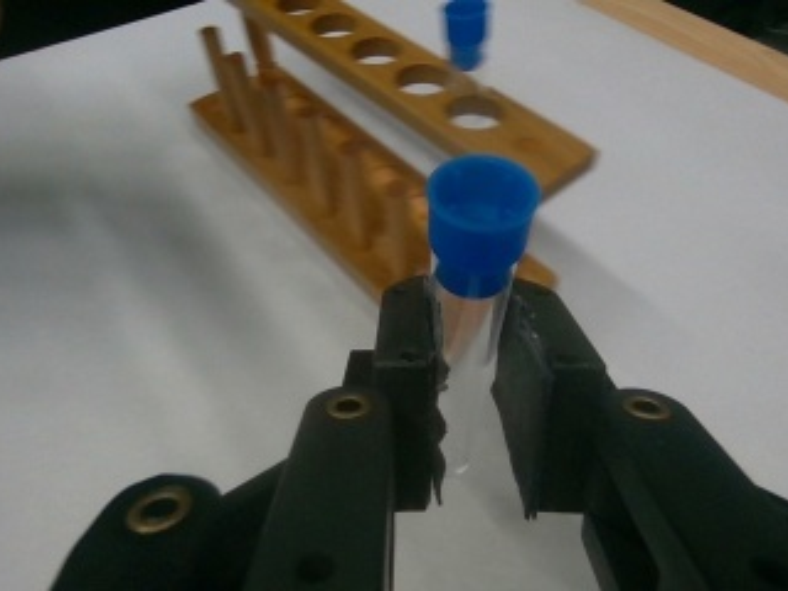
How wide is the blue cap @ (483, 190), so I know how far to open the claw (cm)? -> 1.1 centimeters.
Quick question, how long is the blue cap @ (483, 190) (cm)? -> 1.9 centimeters.
